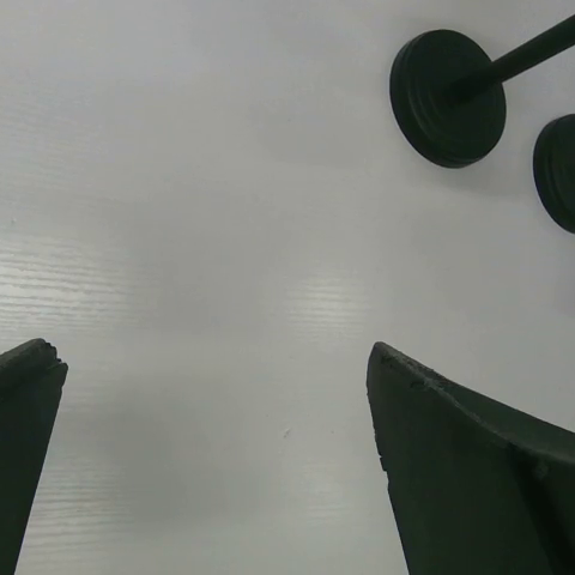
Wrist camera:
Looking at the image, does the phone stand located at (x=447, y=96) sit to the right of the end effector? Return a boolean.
true

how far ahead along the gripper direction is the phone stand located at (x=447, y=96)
297 mm along the approach axis.

